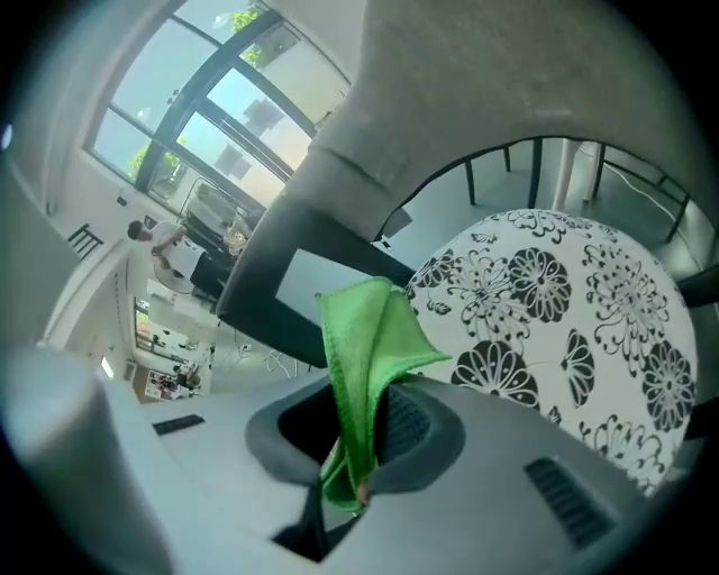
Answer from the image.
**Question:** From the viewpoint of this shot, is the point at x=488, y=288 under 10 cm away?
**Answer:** no

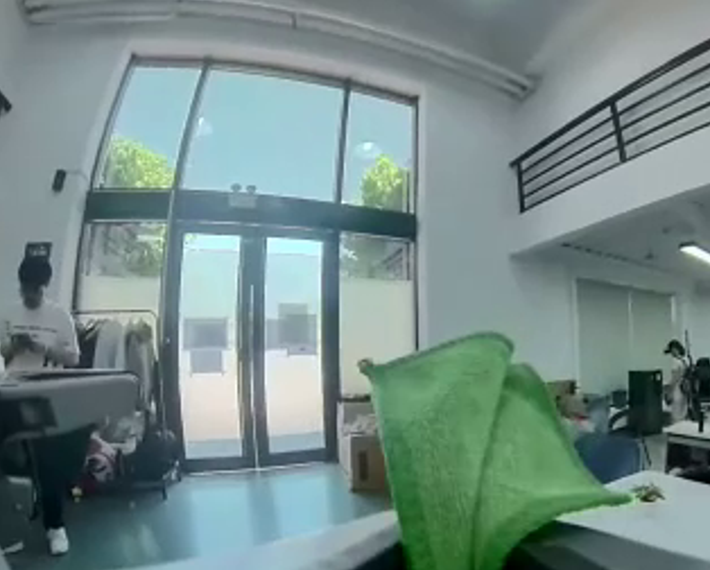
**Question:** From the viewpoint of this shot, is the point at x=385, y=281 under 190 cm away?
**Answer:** no

